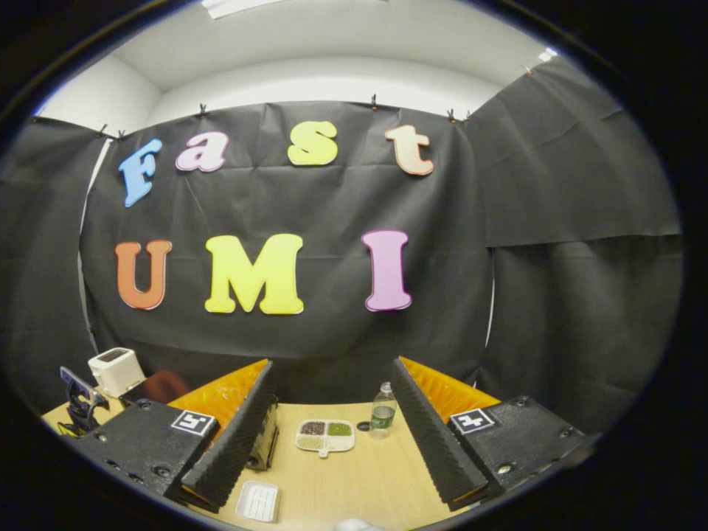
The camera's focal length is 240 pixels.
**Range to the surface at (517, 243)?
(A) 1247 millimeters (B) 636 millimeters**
(B)

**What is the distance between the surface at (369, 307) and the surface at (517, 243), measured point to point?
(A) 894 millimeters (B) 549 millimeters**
(B)

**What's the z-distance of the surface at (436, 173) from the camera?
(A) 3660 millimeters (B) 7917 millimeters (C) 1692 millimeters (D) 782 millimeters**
(D)

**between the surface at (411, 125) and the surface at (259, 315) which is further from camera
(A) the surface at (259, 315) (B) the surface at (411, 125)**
(B)

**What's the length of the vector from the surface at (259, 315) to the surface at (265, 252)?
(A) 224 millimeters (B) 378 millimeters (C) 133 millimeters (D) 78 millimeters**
(A)

